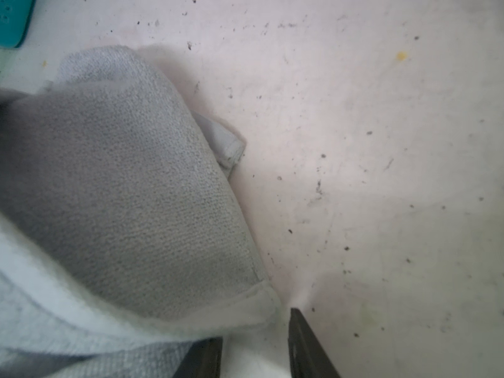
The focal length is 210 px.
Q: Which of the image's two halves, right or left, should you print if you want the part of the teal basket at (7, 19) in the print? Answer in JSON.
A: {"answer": "left"}
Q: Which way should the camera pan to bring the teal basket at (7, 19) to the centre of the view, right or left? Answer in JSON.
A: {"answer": "left"}
